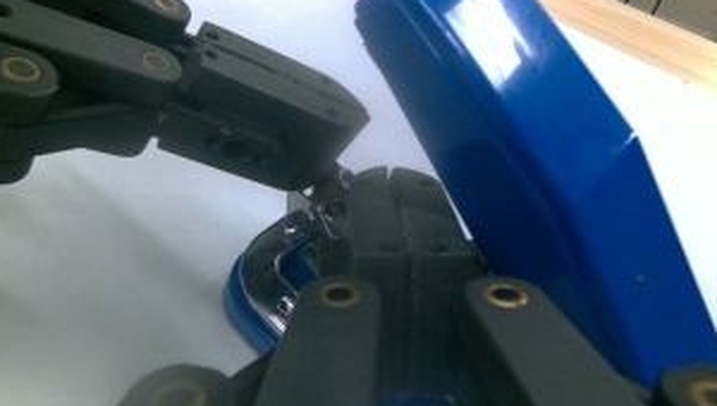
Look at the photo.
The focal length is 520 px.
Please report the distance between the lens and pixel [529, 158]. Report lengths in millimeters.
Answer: Roughly 67 millimeters.
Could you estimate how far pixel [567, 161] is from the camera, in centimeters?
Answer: It's about 6.8 centimeters away.
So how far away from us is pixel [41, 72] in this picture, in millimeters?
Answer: Around 75 millimeters.
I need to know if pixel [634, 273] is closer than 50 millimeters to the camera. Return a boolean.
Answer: False
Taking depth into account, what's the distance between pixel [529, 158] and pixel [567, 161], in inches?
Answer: My estimate is 0.2 inches.
